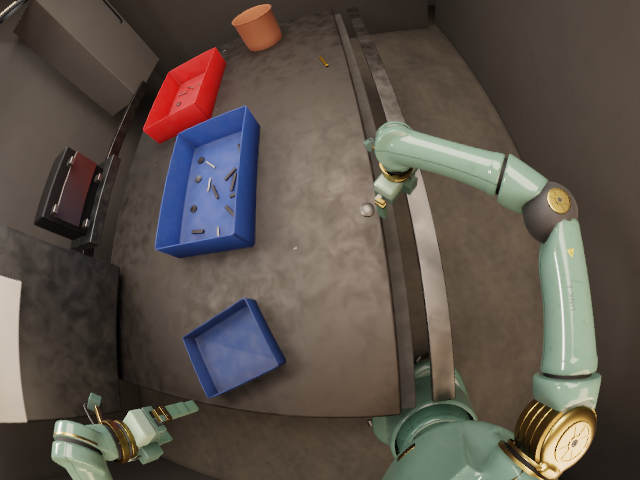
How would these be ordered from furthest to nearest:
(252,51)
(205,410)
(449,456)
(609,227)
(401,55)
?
(401,55) > (205,410) > (252,51) > (609,227) > (449,456)

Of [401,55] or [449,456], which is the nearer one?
[449,456]

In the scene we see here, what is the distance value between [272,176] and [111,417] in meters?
2.09

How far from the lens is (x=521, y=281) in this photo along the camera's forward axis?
3.747 feet

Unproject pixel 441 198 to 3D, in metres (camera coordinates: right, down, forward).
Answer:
(0.706, -0.241, 1.405)

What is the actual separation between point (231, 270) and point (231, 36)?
2451mm

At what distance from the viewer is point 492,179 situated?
31.9cm

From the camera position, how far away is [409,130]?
1.327 ft

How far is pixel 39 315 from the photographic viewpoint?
47.2cm

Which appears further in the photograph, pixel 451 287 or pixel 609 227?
pixel 451 287

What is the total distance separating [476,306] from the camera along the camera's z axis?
46.67 inches

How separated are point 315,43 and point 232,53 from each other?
53.5 cm

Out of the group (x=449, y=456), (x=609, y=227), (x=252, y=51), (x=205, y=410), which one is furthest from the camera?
(x=205, y=410)

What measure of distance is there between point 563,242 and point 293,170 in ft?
2.40

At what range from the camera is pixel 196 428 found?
1.36 metres

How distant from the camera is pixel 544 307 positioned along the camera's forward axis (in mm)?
253

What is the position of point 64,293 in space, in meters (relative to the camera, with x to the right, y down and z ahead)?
(-0.889, 0.186, 0.592)

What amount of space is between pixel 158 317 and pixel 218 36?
8.362 feet

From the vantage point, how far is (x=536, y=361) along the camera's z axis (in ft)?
3.23

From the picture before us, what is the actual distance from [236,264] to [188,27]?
251.2 centimetres

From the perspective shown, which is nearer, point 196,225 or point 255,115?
point 196,225

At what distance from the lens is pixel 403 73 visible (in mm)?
1761

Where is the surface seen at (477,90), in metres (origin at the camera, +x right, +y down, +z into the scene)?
(1.219, -1.157, 1.548)
